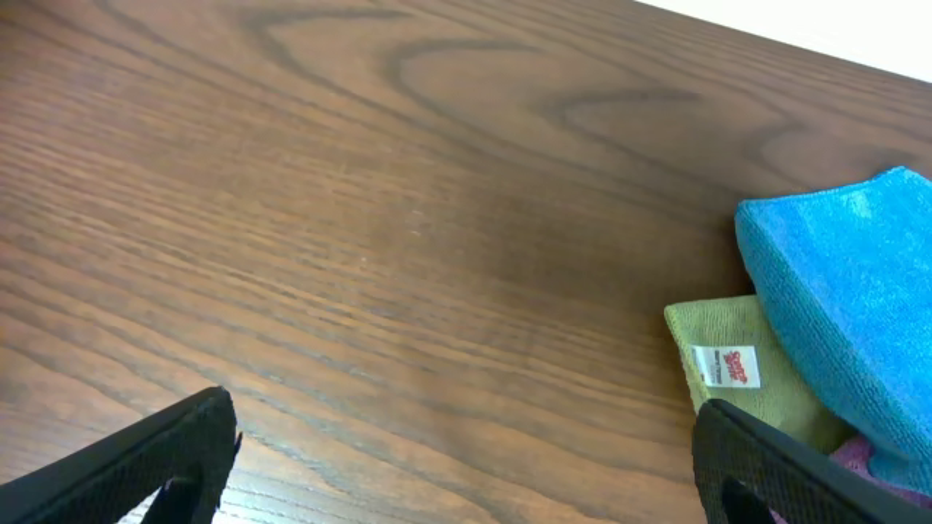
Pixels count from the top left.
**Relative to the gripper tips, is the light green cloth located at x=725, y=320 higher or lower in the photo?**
In the photo, the light green cloth located at x=725, y=320 appears higher than the gripper tips.

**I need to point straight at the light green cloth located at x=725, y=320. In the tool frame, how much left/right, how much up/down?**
Move the gripper 14.5 cm to the right and 6.7 cm down.

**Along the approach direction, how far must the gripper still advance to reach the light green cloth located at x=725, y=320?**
About 15.1 cm along the axis.

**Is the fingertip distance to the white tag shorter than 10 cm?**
no

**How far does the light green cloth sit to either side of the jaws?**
Should be 14.5 cm to the right.

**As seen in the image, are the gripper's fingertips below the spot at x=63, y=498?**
No.

